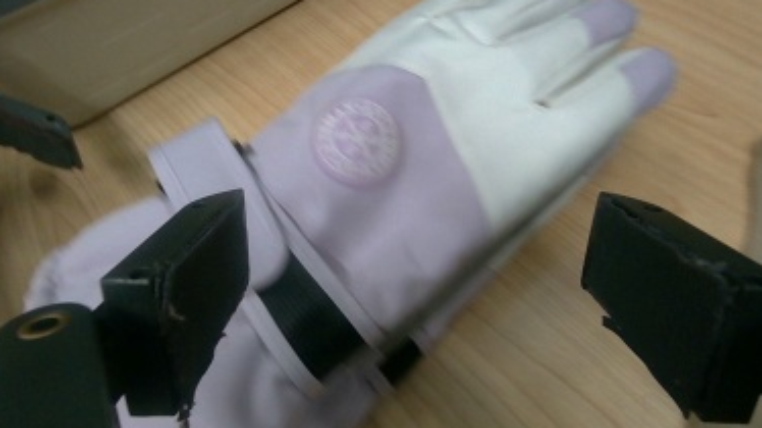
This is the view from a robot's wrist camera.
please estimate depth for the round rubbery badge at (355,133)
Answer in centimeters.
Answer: 14.1 cm
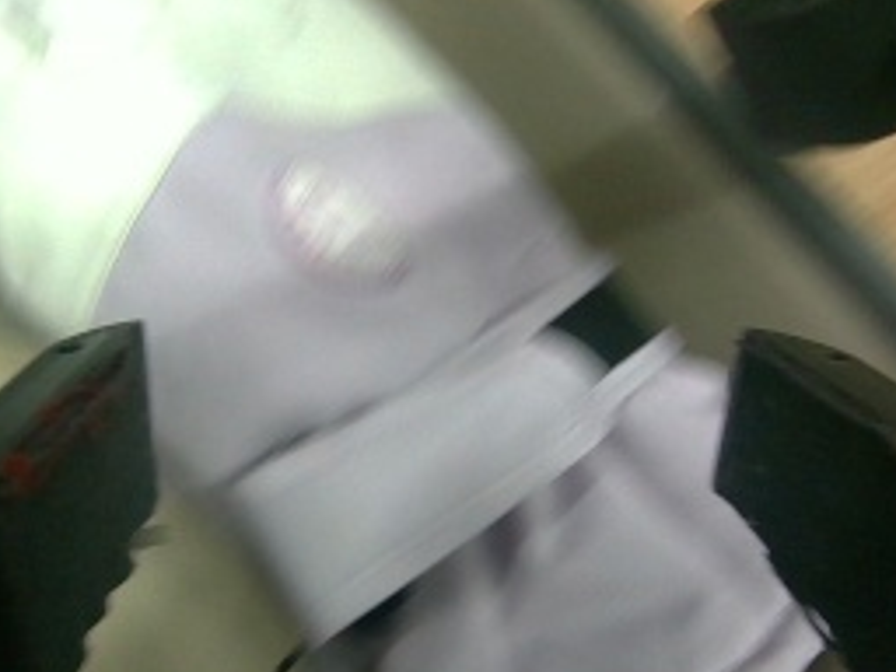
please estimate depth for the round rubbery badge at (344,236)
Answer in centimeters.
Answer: 14.1 cm
